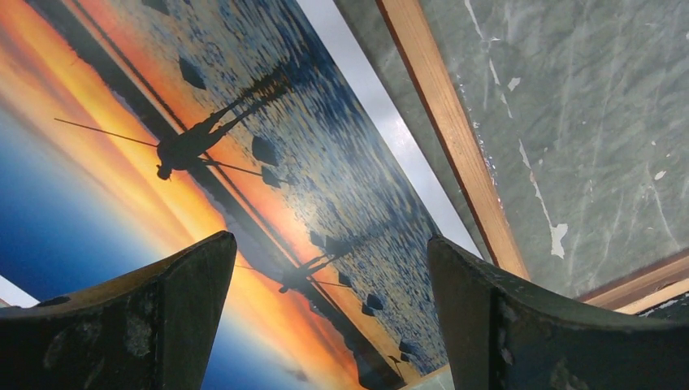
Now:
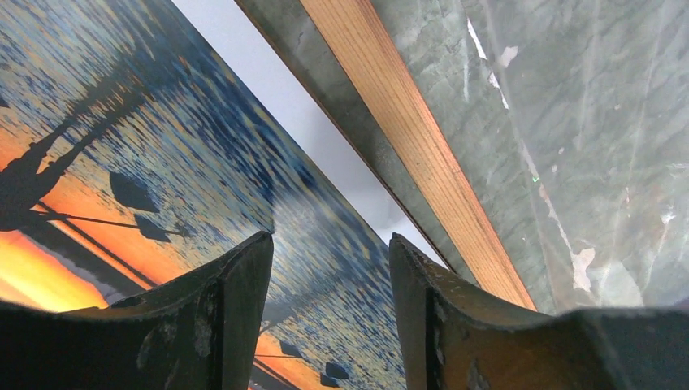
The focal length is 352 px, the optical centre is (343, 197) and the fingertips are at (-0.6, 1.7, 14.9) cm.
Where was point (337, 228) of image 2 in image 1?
[392, 188]
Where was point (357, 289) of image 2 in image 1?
[398, 236]
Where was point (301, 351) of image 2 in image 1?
[352, 282]
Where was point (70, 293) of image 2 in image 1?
[206, 221]
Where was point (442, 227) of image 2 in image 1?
[462, 195]
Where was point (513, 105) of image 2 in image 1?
[514, 115]
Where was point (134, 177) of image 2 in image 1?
[268, 140]
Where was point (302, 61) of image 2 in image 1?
[385, 76]
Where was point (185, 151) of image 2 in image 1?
[304, 126]
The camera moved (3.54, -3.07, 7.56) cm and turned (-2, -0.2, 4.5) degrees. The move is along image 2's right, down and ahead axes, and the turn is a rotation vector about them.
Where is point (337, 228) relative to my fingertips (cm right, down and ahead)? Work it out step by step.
Match in image 1: (392, 188)
Lens distortion: small
Corrected for the turn = (392, 188) rotated by (2, 0.2, -4.5) degrees = (392, 172)
Disparity in y = 172 − 228 = -56 px
Pixels from centre = 172 − 197 = -25 px
Depth = (focal length × move down − pixels from centre × move ahead) ÷ disparity = (352 × (-3.07) − (-25) × 7.56) ÷ (-56) = (-1080.64 − (-189)) ÷ (-56) = -891.64 ÷ (-56) = 15.9 cm
Right of the camera = (x − centre x) × depth ÷ focal length = (337 − 343) × 15.9 ÷ 352 = -0.3 cm
Down from the camera = (y − centre y) × depth ÷ focal length = (228 − 197) × 15.9 ÷ 352 = 1.4 cm
From the fingertips = (right, down, depth) − fingertips = (-0.3, 1.4, 15.9) − (-0.6, 1.7, 14.9) = (0.3, -0.3, 1.0) cm
Would the fingertips close on that exact spot? maybe
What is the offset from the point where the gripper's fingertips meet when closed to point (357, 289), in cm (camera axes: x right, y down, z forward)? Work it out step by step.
Match in image 1: (398, 236)
Lens distortion: small
Corrected for the turn = (398, 236) rotated by (2, 0.2, -4.5) degrees = (401, 219)
Disparity in y = 219 − 289 = -70 px
Pixels from centre = 219 − 197 = 22 px
Depth = (focal length × move down − pixels from centre × move ahead) ÷ disparity = (352 × (-3.07) − 22 × 7.56) ÷ (-70) = (-1080.64 − 166.32) ÷ (-70) = -1246.96 ÷ (-70) = 17.8 cm
Right of the camera = (x − centre x) × depth ÷ focal length = (357 − 343) × 17.8 ÷ 352 = 0.7 cm
Down from the camera = (y − centre y) × depth ÷ focal length = (289 − 197) × 17.8 ÷ 352 = 4.7 cm
From the fingertips = (right, down, depth) − fingertips = (0.7, 4.7, 17.8) − (-0.6, 1.7, 14.9) = (1.3, 3.0, 2.9) cm
Would the fingertips close on that exact spot? no
